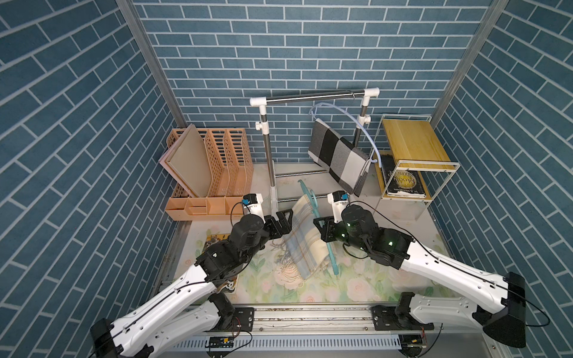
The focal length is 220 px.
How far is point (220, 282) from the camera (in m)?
0.50
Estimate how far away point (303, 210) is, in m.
0.85
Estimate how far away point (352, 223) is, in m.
0.52
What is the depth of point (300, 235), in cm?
85.0
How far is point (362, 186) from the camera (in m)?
0.94
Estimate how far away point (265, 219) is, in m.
0.62
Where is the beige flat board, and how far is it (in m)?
(190, 165), 1.005 m
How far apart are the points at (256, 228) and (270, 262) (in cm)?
43.2
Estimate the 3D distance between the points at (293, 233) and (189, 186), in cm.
47.9
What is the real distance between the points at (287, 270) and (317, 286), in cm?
12.9
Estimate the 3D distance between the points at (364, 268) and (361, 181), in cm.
34.7
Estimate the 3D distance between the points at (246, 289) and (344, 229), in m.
0.47
